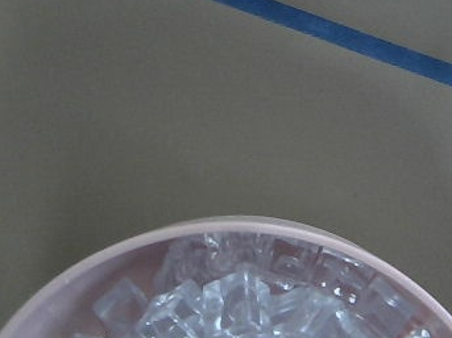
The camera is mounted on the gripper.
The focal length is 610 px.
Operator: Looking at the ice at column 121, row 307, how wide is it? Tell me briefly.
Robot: Something like 22 mm.
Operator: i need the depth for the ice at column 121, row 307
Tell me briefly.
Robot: Depth: 264 mm.
